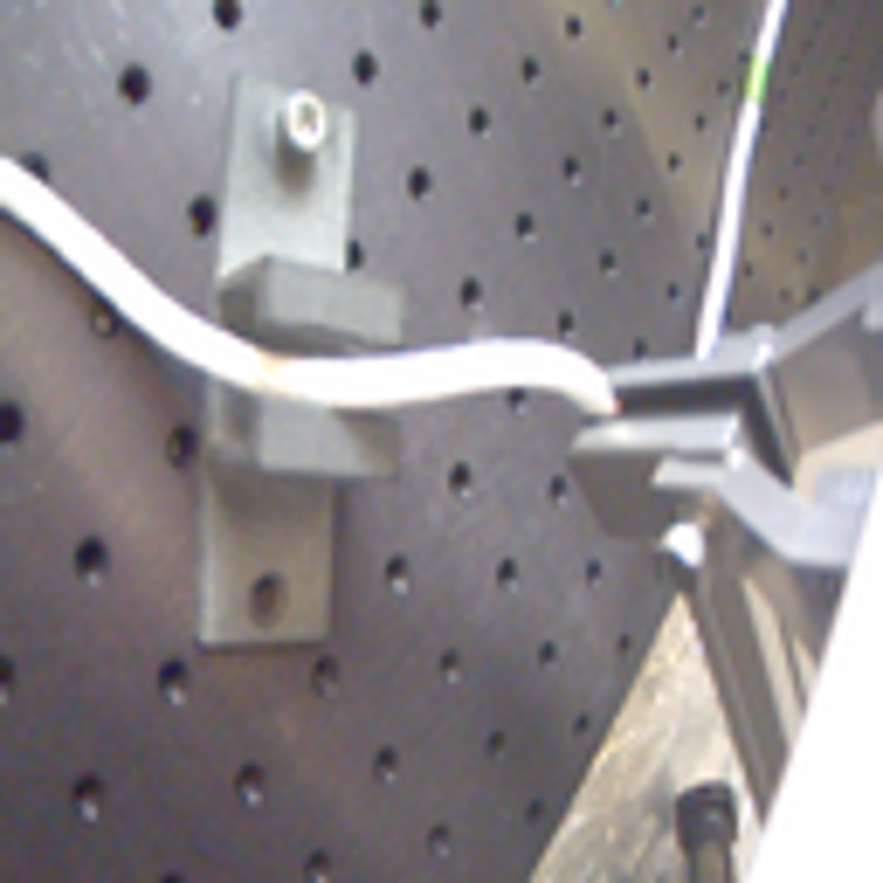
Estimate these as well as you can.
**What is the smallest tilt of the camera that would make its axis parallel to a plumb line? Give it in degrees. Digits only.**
38

